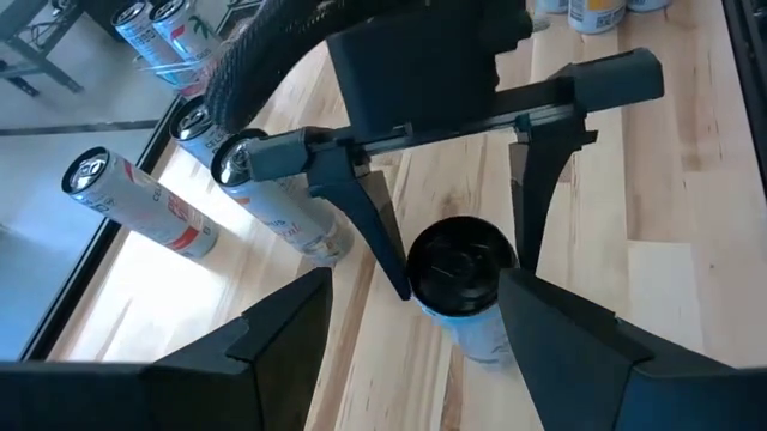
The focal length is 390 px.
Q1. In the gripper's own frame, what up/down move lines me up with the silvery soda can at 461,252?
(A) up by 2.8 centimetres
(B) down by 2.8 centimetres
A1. B

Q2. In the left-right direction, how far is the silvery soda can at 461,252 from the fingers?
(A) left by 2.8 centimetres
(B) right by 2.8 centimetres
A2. B

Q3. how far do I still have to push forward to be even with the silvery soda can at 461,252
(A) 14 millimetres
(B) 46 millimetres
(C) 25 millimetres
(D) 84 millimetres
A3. D

